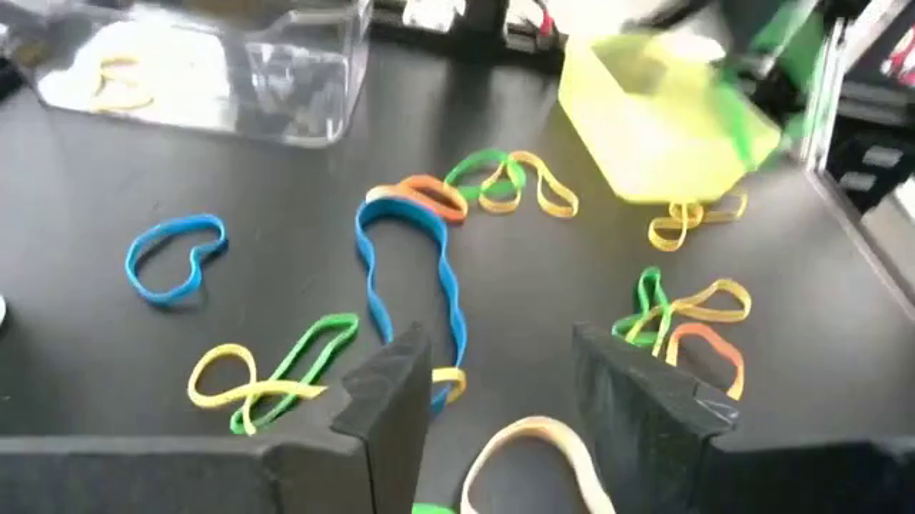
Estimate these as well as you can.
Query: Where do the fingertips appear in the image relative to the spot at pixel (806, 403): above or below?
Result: above
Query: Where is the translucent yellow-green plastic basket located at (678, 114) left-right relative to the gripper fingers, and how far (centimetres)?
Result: right by 20.8
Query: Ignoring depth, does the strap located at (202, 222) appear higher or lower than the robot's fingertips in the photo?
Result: higher
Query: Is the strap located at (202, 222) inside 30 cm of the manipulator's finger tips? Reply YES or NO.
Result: YES
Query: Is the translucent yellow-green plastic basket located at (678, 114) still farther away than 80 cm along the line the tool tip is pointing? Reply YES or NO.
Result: NO
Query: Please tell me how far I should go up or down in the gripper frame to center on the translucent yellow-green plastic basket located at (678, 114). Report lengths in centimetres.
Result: up by 3.6
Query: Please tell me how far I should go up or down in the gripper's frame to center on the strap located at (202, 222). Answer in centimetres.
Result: down by 2.0
